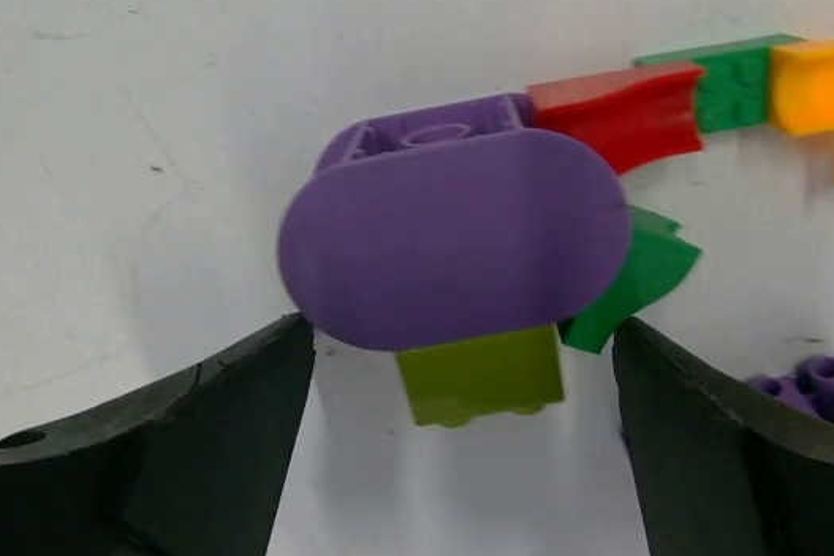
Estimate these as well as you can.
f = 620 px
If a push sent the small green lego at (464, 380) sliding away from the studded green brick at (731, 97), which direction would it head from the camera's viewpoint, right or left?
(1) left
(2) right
1
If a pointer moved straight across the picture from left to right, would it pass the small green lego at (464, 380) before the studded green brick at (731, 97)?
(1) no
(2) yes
2
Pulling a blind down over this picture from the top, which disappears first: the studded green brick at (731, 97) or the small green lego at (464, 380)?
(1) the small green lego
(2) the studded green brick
2
